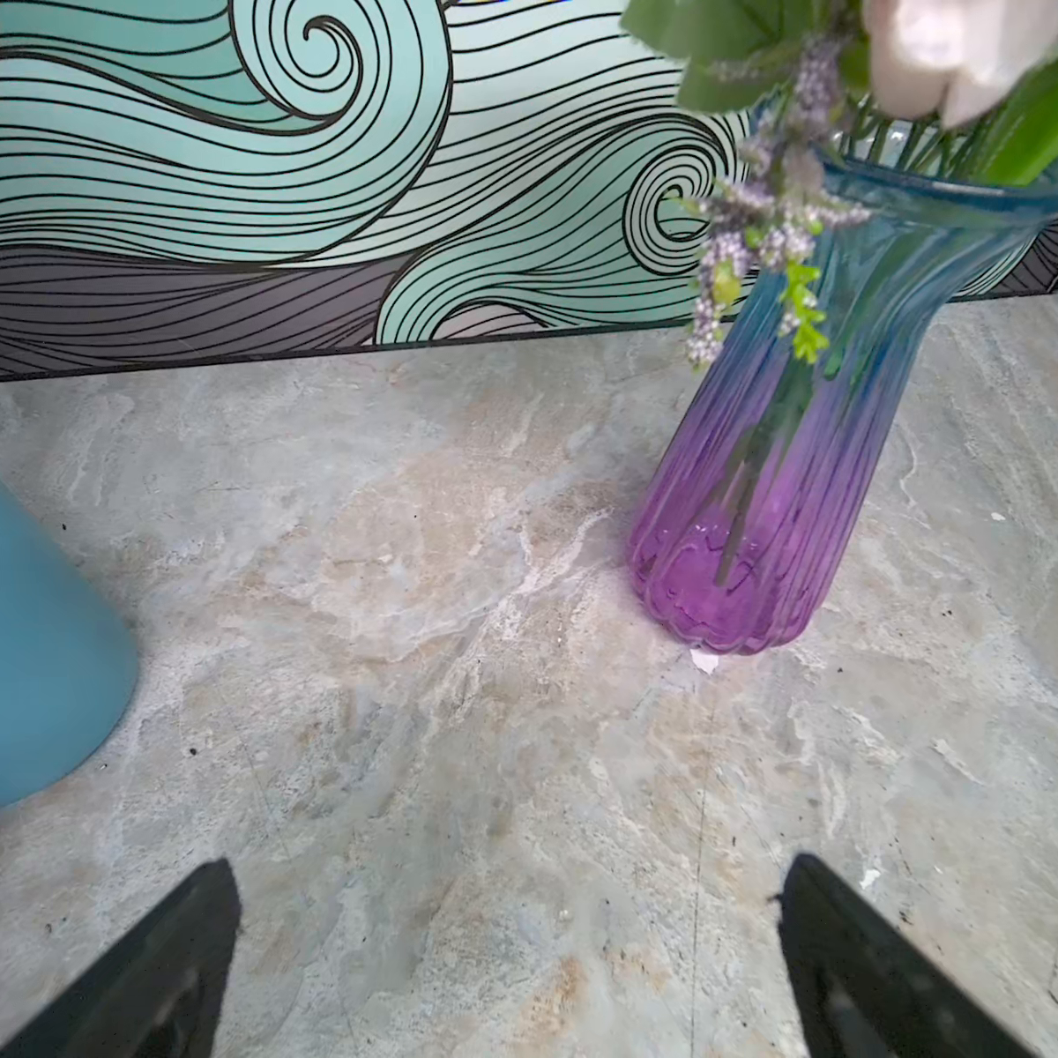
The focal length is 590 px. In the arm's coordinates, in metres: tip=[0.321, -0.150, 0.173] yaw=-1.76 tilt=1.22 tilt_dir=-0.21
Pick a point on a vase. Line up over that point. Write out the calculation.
Vase: at (756, 494)
Going straight down, the gripper lands at: (492, 1022)
Gap right in the image ≈ 0.109 m
Gap up in the image ≈ 0.155 m
Image right, in the arm's axes = (cos(yaw), sin(yaw)) = (cos(-1.76), sin(-1.76)) = (-0.188, -0.982)
Image up, in the arm's axes = (-sin(yaw), cos(yaw)) = (0.982, -0.188)
Move = gap right × image right + gap up × image up = 0.109 × (-0.188, -0.982) + 0.155 × (0.982, -0.188) = (0.132, -0.136) m
New position = tip + move = (0.321, -0.150) + (0.132, -0.136) = (0.453, -0.286) m
Distance to move = √(0.132² + (-0.136)²) = 0.190 m
Lined up before moving (within 0.02 m)? 0.190 ≥ 0.02, so no
